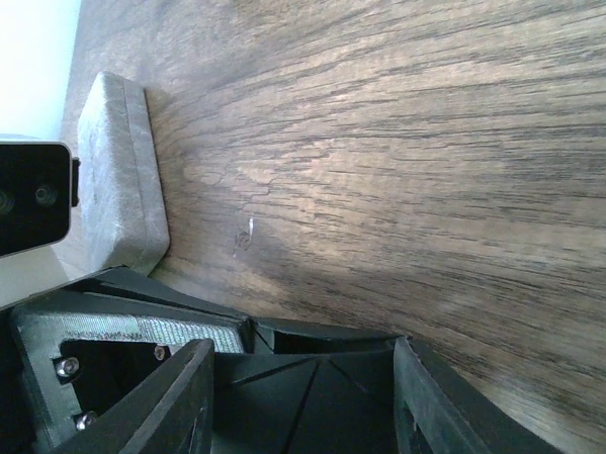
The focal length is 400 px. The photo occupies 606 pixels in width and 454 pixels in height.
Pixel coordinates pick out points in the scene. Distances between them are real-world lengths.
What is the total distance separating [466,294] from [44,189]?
0.514 ft

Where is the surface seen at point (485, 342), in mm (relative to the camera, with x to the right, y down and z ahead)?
(49, 31, 106)

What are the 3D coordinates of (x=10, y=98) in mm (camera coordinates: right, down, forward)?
(-427, -188, 561)

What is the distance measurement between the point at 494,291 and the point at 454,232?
20mm

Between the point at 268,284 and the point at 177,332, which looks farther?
the point at 268,284

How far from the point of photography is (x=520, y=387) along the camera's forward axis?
9.9cm

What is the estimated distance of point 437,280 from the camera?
0.386 feet

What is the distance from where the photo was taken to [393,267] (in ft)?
0.42

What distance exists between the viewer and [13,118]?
1.855 ft

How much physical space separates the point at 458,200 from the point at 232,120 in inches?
5.44

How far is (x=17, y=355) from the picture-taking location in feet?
0.44

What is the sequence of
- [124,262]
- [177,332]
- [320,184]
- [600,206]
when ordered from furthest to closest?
[124,262], [320,184], [177,332], [600,206]

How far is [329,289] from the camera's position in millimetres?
149

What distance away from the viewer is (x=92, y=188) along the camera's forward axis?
0.28 m

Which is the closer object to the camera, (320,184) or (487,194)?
(487,194)

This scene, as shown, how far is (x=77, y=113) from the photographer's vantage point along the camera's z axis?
0.50 meters

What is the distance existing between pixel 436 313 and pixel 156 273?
0.663 feet

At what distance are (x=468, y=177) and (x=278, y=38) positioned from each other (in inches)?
4.88

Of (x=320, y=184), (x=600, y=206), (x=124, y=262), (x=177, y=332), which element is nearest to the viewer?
(x=600, y=206)

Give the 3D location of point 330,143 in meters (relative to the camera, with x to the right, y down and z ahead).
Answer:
(0.011, -0.033, 0.157)

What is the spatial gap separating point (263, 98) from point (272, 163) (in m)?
0.04

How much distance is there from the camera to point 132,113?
0.958ft

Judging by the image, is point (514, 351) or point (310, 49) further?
point (310, 49)
